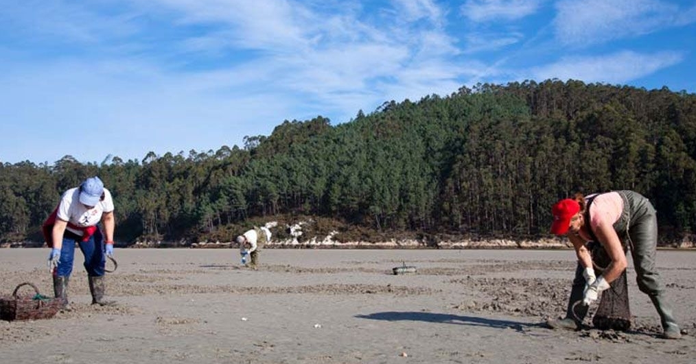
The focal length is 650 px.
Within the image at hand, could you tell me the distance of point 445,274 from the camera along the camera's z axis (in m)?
22.5

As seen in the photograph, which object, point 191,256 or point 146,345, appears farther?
point 191,256

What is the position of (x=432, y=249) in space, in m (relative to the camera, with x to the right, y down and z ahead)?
(9.61, 7.70, 74.44)

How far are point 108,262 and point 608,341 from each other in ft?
91.6

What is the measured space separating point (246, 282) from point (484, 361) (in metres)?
12.5

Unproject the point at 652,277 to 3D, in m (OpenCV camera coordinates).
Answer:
(3.96, 1.25, 8.54)

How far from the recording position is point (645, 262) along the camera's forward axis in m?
8.61

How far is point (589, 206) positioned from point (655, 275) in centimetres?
137

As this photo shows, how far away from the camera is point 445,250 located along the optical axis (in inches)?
2476

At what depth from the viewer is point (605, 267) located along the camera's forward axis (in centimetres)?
899

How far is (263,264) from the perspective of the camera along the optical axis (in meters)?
30.0

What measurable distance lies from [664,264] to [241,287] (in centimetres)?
2245

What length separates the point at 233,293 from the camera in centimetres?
1527

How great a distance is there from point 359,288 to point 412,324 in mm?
6337

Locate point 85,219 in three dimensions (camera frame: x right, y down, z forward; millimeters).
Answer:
(-4538, 653, 11119)

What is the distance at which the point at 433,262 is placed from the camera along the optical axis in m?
32.9

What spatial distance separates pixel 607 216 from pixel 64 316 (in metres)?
8.52

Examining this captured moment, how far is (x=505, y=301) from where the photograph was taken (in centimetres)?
1336

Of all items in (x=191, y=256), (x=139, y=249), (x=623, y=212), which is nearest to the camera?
(x=623, y=212)

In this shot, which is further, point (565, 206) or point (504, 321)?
point (504, 321)

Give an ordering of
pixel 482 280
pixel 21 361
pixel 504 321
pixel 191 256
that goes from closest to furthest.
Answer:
pixel 21 361
pixel 504 321
pixel 482 280
pixel 191 256

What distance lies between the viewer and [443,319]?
35.0ft

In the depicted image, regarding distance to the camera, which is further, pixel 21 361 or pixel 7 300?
pixel 7 300
